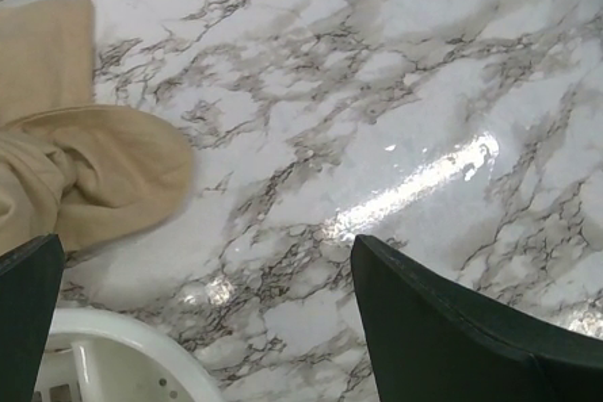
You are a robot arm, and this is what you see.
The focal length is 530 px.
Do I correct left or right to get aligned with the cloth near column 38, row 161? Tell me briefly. Pretty sure it's left.
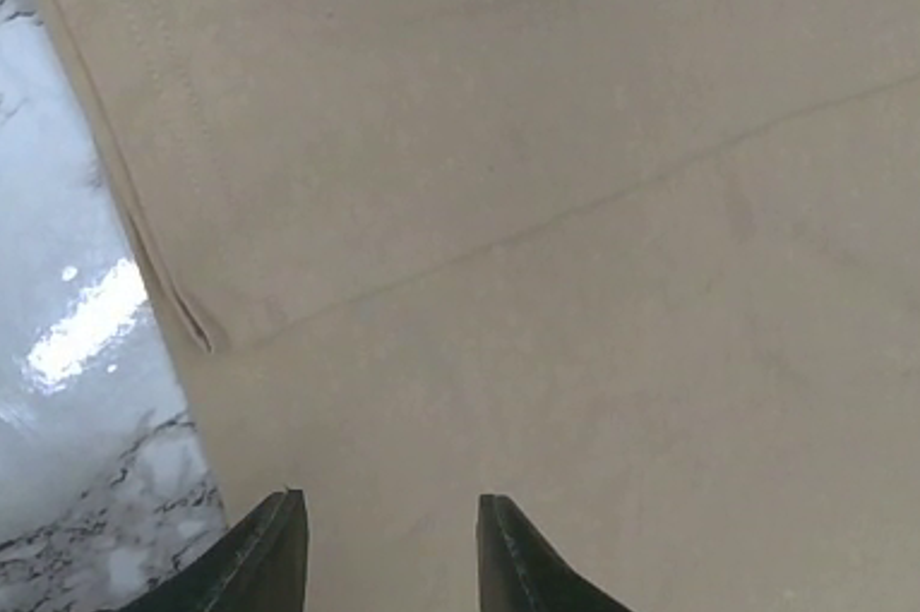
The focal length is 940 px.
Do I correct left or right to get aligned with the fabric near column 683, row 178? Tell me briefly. Pretty sure it's right.
